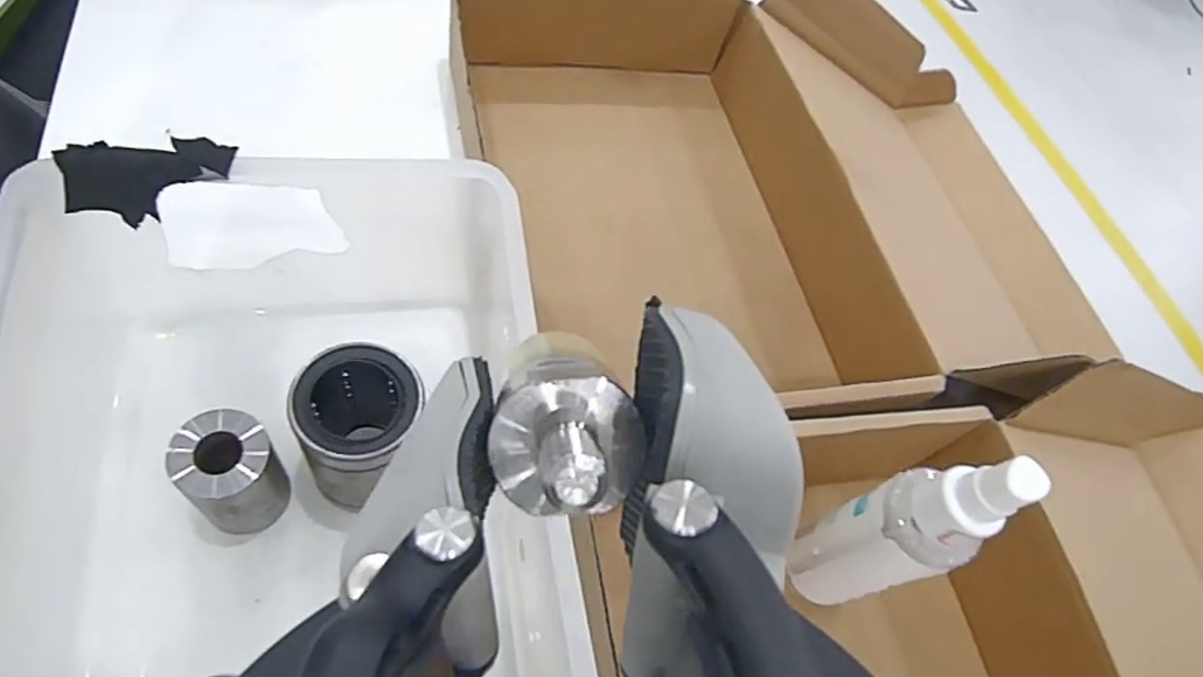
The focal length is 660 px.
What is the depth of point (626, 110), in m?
0.476
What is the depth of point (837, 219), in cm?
39.5
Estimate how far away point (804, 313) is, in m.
0.415
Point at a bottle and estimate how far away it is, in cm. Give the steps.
Location: (928, 521)
Edge pixels: (903, 472), (933, 574)
Apparent size = √((933 − 903)² + (574 − 472)²) = 106 px
Real size ≈ 4.1 cm
Depth = focal length × real size ÷ apparent size = 660 × 4.1 ÷ 106 = 25.5 cm
